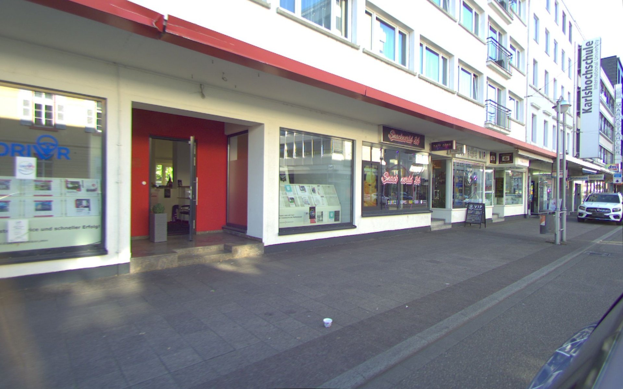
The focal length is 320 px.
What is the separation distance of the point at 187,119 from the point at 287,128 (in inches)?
99.3

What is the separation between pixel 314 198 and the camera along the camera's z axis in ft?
28.9

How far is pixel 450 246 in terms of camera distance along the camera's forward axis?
27.9 feet

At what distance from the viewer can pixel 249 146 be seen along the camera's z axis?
7529 millimetres

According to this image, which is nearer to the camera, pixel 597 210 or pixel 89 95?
pixel 89 95

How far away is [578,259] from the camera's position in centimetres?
752

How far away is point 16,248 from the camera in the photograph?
4558 mm

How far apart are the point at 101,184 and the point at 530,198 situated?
2163cm

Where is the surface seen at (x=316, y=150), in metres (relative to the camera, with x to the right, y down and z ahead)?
(0.29, -1.25, 10.40)

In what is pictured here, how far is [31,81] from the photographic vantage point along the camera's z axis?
4.52 m

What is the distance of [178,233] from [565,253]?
9.53 m

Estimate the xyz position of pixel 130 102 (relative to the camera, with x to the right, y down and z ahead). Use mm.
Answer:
(-3043, -1462, 5542)

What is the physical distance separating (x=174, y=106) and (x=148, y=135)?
1.92 metres

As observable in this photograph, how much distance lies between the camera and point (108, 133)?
5140 mm

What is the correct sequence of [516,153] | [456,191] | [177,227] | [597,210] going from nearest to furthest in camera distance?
[177,227] → [456,191] → [516,153] → [597,210]

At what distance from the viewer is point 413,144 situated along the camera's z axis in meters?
10.7

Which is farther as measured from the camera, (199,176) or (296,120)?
(199,176)

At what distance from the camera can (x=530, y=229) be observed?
41.2 ft

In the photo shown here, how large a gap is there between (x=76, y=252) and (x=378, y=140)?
7765 mm

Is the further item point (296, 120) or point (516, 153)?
point (516, 153)

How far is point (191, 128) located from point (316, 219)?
12.9ft

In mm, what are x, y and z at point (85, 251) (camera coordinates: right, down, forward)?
(-3380, 888, 4915)

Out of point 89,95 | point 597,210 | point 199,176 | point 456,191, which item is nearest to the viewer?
point 89,95
